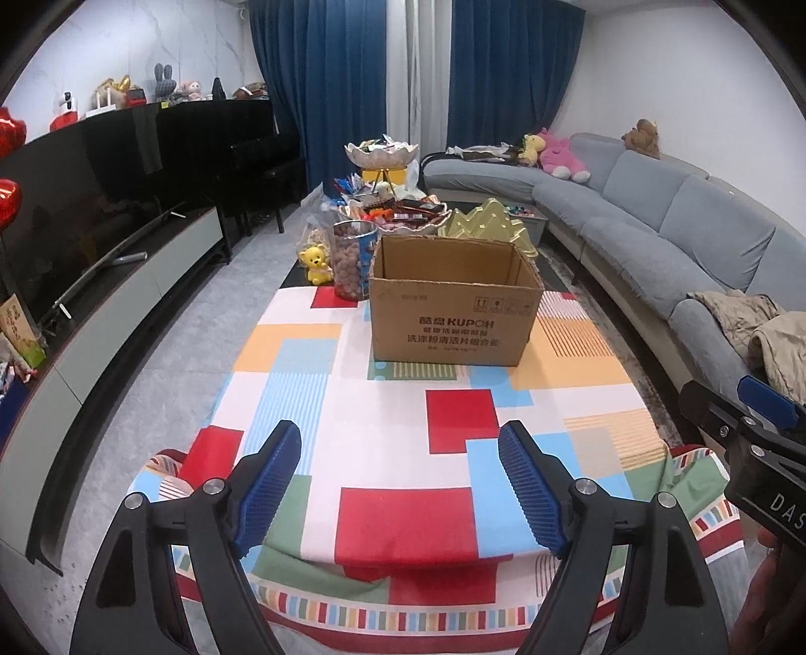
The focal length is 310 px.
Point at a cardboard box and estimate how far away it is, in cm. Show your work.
Location: (446, 301)
Opposite edges: (369, 297), (538, 304)
Size in pixels = √((538 - 369)² + (304 - 297)²) = 169 px
Real size ≈ 22.4 cm
Distance from the camera = focal length × real size / size in pixels = 310 × 22.4 / 169 = 41.1 cm
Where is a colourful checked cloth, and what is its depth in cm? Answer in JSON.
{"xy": [398, 542], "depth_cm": 27.8}
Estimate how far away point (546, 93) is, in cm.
189.3
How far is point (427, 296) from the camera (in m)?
0.39
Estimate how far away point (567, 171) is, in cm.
184.2
